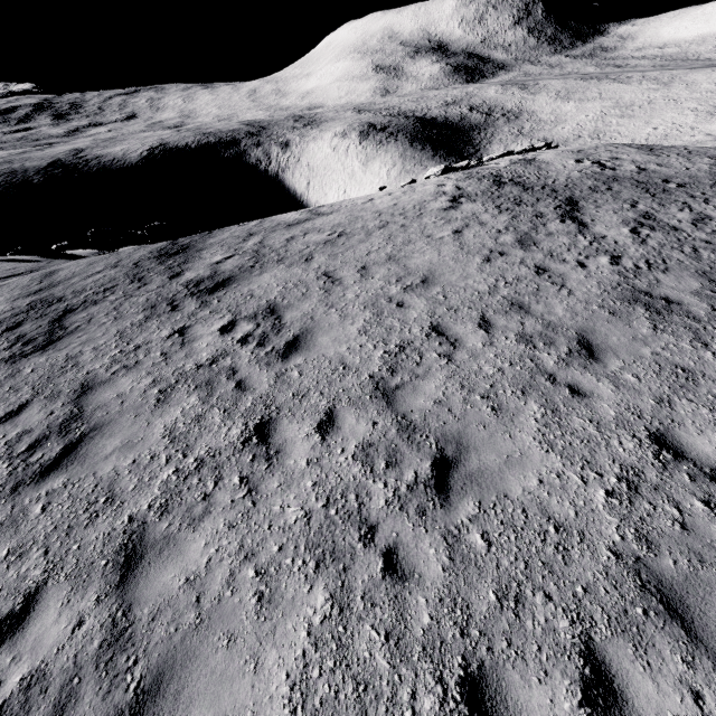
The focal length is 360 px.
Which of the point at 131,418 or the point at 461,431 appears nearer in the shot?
the point at 461,431

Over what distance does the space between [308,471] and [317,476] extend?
0.16 meters

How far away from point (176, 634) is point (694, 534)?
568cm

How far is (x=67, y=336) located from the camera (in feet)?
28.2

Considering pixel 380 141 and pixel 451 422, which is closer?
pixel 451 422

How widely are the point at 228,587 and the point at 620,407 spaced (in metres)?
5.97

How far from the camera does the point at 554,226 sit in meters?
11.9

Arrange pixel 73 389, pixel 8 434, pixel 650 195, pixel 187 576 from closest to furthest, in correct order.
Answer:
1. pixel 187 576
2. pixel 8 434
3. pixel 73 389
4. pixel 650 195

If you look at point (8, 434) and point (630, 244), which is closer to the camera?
point (8, 434)

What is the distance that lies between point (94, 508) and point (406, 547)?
419 cm

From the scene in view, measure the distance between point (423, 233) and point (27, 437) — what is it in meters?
11.5

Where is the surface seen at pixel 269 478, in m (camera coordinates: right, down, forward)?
(-1.25, 1.68, 5.02)

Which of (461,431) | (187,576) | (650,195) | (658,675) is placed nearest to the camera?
(658,675)

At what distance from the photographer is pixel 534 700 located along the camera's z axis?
10.0ft

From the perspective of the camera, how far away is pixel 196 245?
1341 centimetres

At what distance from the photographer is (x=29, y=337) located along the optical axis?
8711 mm

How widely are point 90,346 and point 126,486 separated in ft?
15.3

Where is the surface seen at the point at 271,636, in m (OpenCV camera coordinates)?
(-0.86, 2.76, 3.55)

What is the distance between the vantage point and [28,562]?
433 centimetres

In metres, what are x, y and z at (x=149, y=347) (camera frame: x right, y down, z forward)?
(-4.63, -0.24, 7.94)

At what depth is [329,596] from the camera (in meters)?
3.79

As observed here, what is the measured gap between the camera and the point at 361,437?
546 centimetres

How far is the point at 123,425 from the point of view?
605 centimetres
